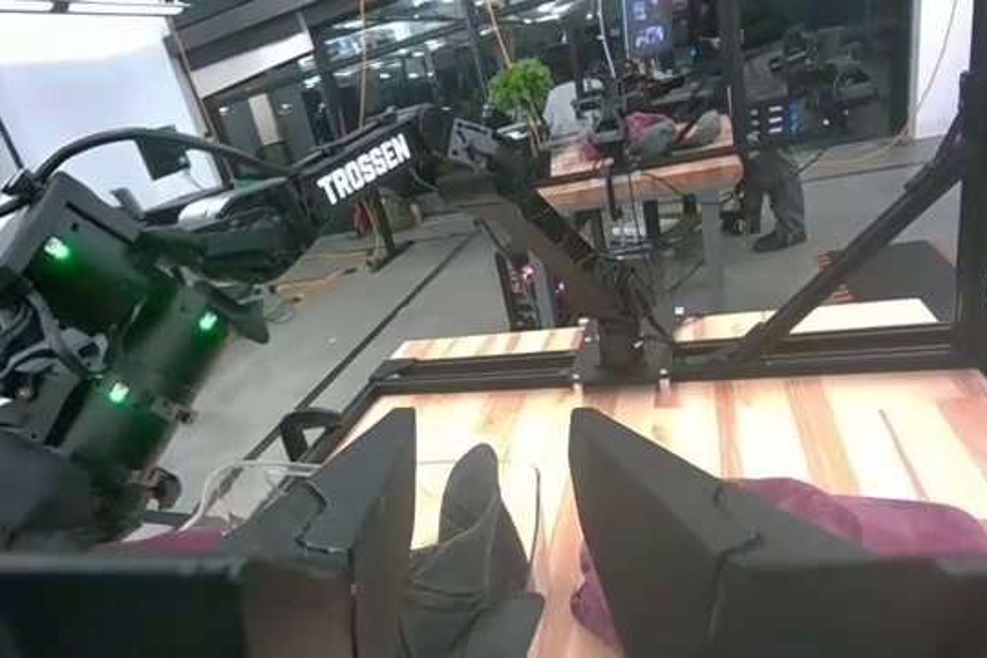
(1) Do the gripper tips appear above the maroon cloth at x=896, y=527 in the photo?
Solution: Yes.
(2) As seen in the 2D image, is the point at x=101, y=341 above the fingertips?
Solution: Yes.
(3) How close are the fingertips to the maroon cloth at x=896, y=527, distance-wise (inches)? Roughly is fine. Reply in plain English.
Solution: The separation between the fingertips and the maroon cloth at x=896, y=527 measures 18 inches.
